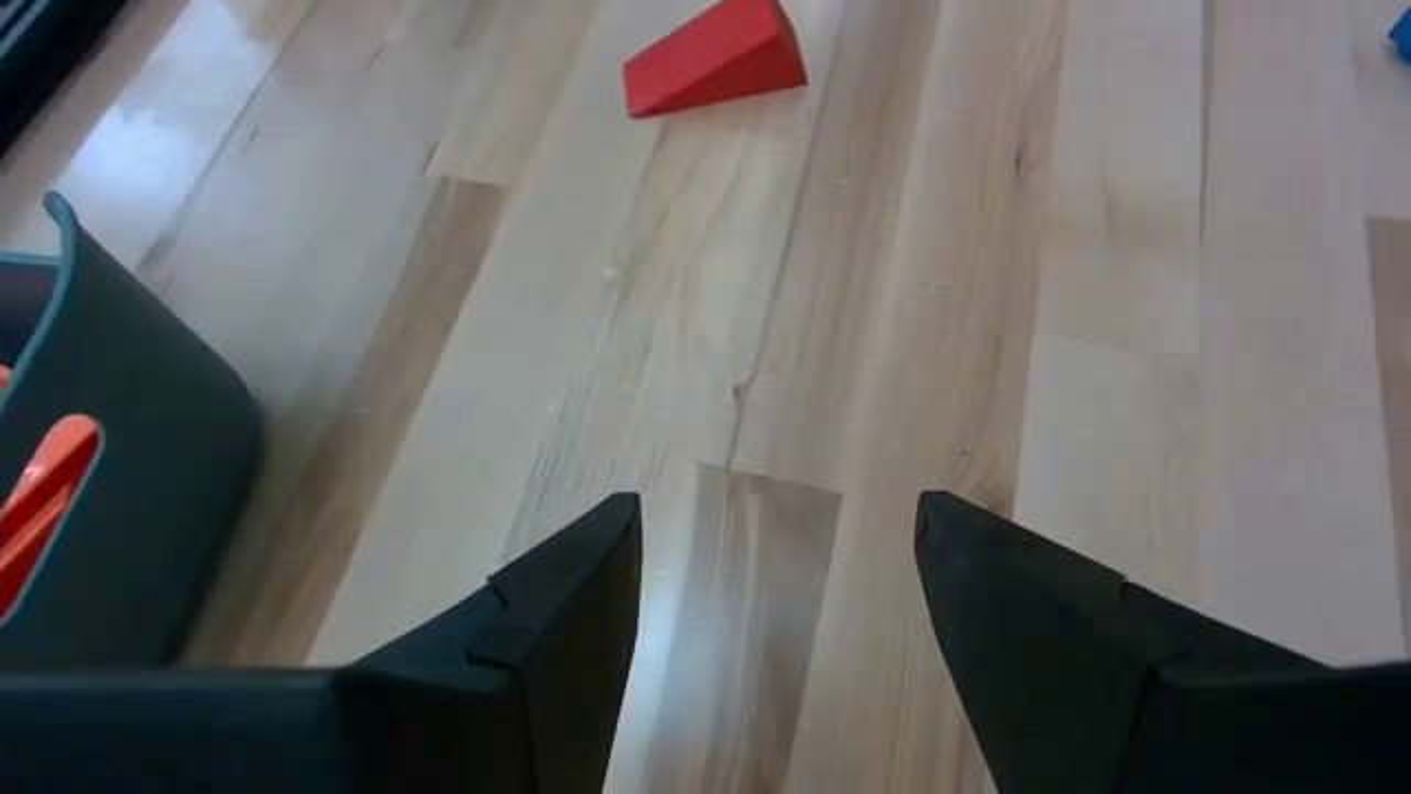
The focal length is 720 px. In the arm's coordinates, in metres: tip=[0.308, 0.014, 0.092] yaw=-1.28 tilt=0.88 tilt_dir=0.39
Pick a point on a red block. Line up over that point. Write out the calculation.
Red block: pixel (711, 60)
Going straight down, the gripper lands at: (792, 642)
Offset right in the picture ≈ -0.017 m
Offset up in the picture ≈ 0.190 m
Picture right, in the arm's axes = (cos(yaw), sin(yaw)) = (cos(-1.28), sin(-1.28)) = (0.287, -0.958)
Picture up, in the arm's axes = (-sin(yaw), cos(yaw)) = (0.958, 0.287)
Move = offset right · picture right + offset up · picture up = -0.017 · (0.287, -0.958) + 0.190 · (0.958, 0.287) = (0.177, 0.071) m
New position = tip + move = (0.308, 0.014) + (0.177, 0.071) = (0.485, 0.085) m
Length of the move = √(0.177² + 0.071²) = 0.191 m
Lined up before moving (within 0.02 m)? 0.191 ≥ 0.02, so no
